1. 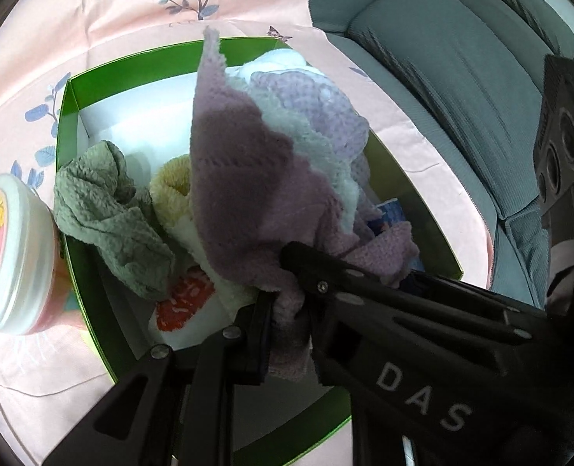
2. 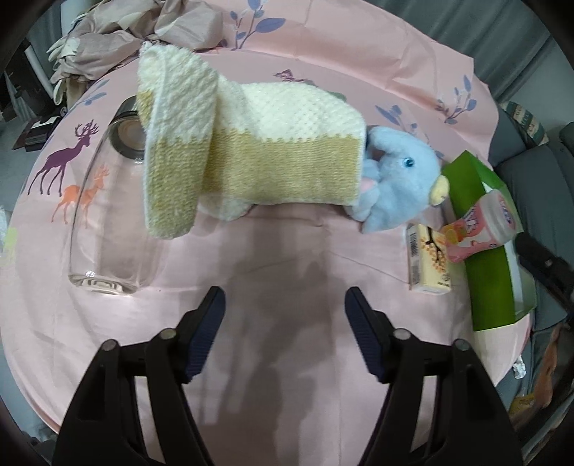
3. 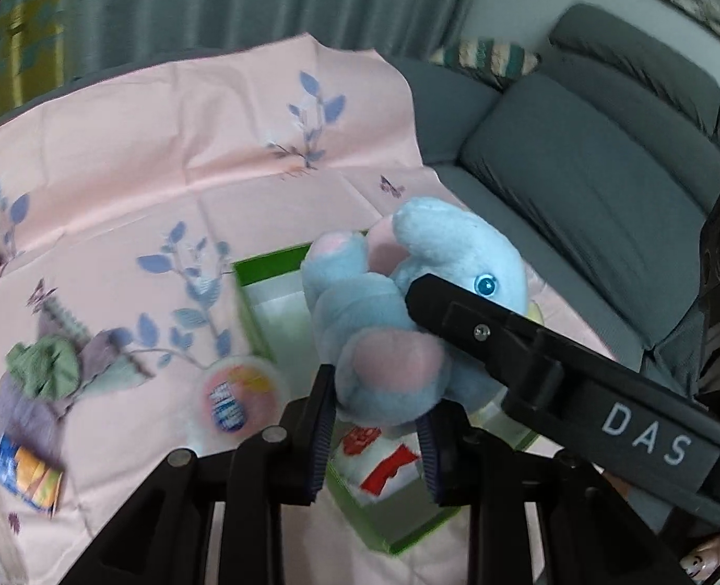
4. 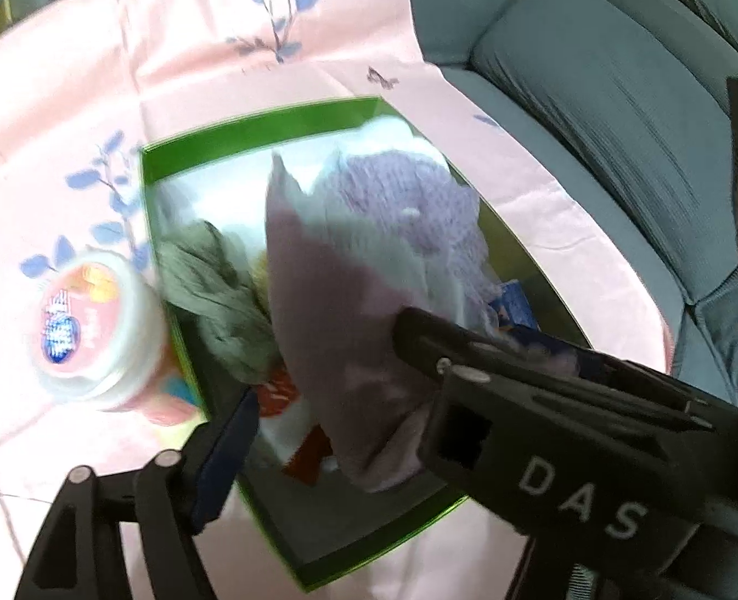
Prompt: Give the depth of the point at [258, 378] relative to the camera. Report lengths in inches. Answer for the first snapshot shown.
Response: 2.5 inches.

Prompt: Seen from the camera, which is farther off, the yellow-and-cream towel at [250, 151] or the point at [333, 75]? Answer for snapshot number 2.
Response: The point at [333, 75].

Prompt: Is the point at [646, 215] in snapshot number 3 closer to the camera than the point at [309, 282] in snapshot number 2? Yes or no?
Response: No.

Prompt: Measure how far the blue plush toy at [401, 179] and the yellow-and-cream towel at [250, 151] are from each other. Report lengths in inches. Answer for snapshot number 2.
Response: 4.7 inches.

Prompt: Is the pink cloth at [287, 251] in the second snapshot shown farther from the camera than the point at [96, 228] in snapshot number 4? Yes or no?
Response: No.

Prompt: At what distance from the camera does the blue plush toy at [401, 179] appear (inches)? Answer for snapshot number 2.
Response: 6.2 inches.

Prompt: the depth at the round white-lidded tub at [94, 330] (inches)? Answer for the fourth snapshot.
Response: 3.6 inches.

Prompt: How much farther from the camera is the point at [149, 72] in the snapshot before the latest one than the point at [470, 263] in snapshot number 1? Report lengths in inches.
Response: 2.7 inches.

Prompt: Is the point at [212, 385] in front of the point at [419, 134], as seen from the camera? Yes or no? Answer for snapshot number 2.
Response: Yes.

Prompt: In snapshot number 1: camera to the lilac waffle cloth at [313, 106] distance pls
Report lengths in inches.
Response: 4.0 inches.

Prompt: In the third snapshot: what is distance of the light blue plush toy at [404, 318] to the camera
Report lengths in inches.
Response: 4.4 inches.

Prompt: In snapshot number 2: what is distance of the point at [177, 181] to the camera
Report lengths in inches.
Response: 3.9 inches.

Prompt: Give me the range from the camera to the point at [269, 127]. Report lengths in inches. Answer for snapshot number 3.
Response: 19.0 inches.

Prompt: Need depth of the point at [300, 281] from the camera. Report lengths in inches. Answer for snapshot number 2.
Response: 7.1 inches.

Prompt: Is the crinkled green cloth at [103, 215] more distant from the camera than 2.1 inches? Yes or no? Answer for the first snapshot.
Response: Yes.

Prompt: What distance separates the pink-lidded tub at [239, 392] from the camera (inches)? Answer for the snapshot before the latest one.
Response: 6.9 inches.

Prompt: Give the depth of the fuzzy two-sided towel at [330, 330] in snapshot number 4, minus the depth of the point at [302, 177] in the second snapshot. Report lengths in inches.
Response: -2.0 inches.

